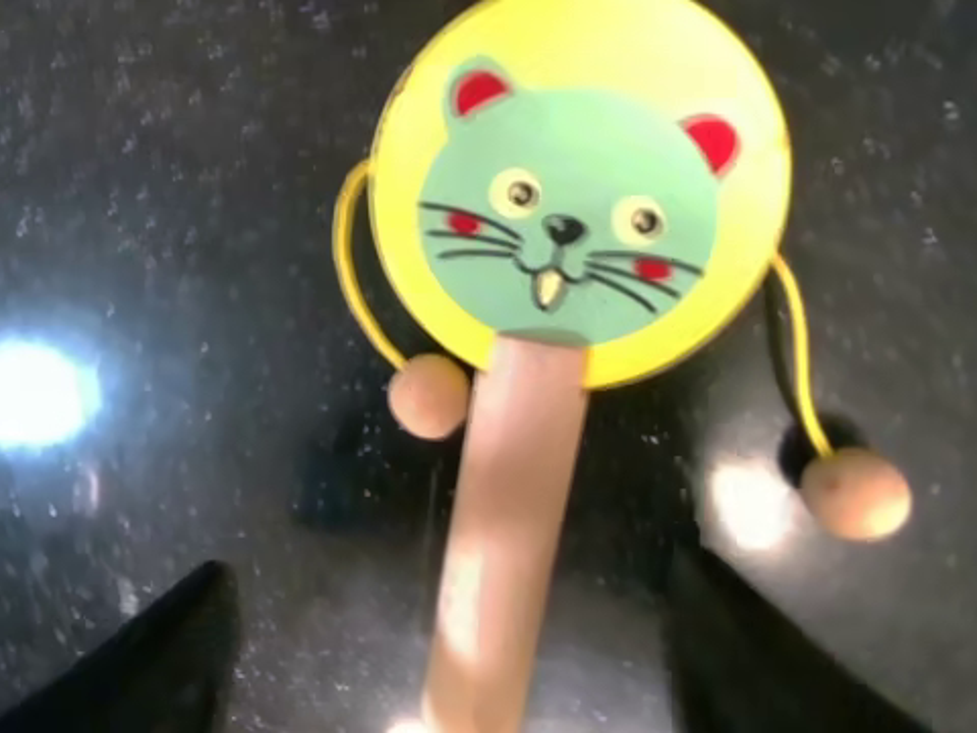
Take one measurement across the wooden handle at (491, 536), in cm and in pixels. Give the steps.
Actual size ≈ 1.5 cm
Opposite edges: (452, 529), (553, 549)
Size in pixels = √((553 - 452)² + (549 - 529)²) = 103 px
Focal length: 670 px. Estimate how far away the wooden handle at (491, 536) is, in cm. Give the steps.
Depth = focal length × actual size / size in pixels = 670 × 1.5 / 103 = 9.8 cm
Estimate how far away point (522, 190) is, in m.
0.088
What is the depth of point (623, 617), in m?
0.077
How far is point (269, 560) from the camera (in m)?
0.121
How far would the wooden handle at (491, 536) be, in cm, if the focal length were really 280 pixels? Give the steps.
Depth = focal length × actual size / size in pixels = 280 × 1.5 / 103 = 4.1 cm
